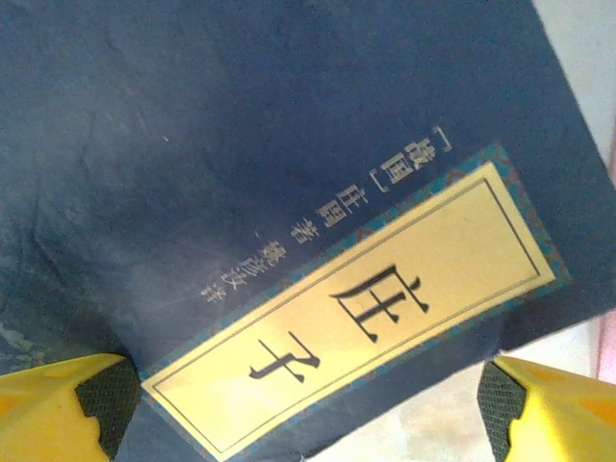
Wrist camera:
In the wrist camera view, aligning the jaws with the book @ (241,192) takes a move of 1cm to the left and 5cm up.
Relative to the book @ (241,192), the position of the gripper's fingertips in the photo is lower.
